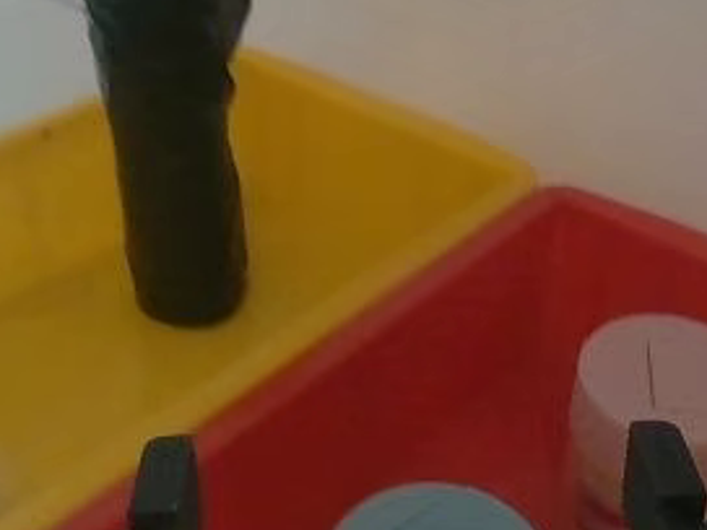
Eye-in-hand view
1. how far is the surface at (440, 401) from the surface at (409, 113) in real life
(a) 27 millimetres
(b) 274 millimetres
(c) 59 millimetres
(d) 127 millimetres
d
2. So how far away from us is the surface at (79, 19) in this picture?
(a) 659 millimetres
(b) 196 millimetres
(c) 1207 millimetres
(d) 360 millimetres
a
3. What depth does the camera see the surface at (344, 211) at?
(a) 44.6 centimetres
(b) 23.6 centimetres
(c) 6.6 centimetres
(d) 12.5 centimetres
a
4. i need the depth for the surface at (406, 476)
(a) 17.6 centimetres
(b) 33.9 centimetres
b
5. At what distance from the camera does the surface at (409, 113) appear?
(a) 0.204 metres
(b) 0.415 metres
b
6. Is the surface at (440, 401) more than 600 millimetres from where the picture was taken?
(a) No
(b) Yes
a
